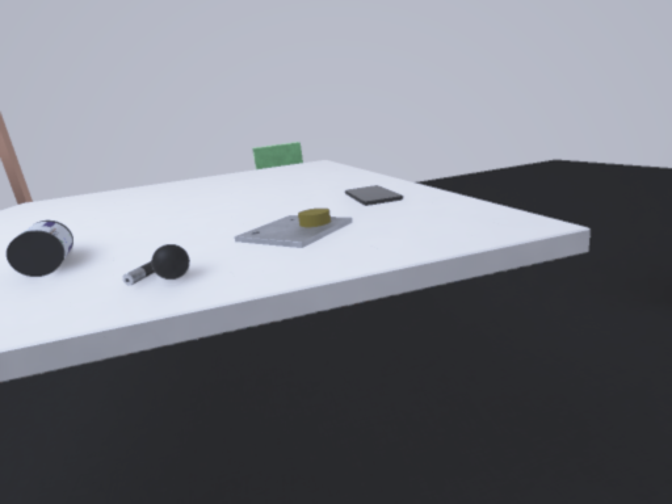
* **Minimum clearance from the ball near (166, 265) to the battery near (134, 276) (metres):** 0.020
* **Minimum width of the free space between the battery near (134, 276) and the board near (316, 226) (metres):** 0.112
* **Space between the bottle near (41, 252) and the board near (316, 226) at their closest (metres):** 0.219
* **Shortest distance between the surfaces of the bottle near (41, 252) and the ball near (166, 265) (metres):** 0.173
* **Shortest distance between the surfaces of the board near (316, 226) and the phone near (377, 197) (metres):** 0.105
